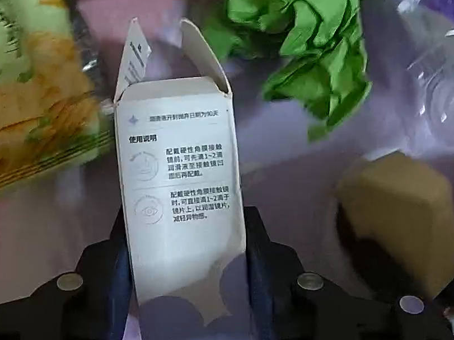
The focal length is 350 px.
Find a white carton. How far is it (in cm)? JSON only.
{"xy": [177, 147], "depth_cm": 9.5}
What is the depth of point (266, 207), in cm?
12.7
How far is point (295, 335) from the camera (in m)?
0.066
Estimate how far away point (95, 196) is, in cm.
13.0
